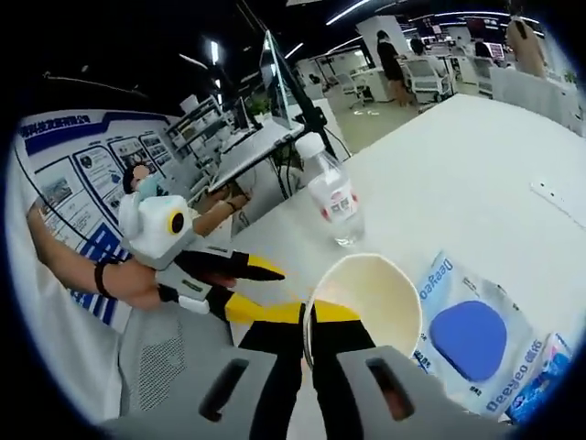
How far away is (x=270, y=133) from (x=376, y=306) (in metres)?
0.496

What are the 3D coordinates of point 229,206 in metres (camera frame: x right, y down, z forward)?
(-0.353, -0.041, 0.908)

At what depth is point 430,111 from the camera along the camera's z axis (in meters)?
0.527

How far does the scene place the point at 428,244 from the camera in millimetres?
227

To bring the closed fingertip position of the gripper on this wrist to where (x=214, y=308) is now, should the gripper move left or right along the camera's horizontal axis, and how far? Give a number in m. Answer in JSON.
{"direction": "left", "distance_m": 0.095}

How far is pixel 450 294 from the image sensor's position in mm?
155

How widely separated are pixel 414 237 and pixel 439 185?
13.2cm

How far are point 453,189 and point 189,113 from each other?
16.978 ft

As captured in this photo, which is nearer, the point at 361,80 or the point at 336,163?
the point at 336,163

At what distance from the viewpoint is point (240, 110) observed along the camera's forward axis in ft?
3.709

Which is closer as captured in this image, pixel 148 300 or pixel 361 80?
pixel 148 300

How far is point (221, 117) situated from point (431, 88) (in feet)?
13.941

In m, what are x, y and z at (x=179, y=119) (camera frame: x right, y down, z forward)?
(-3.025, -2.360, 3.662)

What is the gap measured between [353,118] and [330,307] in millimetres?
3691

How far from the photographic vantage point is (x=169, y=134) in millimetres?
3541

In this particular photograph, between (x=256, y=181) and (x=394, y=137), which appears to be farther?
(x=256, y=181)

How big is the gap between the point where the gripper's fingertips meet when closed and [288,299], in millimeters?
164

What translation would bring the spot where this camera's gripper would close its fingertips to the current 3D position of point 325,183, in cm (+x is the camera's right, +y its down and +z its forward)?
(1.7, -9.2, 9.7)

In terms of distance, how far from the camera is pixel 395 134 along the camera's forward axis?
501 millimetres

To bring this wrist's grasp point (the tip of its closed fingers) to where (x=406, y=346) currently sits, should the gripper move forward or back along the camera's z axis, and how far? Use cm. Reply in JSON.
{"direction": "back", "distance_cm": 3.9}

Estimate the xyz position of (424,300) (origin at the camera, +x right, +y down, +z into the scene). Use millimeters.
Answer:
(136, 94, 167)

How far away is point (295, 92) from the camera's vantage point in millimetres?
457

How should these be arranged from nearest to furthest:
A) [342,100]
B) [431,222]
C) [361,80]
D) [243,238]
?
[431,222]
[243,238]
[361,80]
[342,100]

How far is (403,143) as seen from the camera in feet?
1.454

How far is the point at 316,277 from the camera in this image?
0.919 ft

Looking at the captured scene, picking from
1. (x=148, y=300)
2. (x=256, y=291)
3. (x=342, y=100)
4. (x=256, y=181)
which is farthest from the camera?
(x=342, y=100)

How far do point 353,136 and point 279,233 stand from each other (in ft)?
8.522
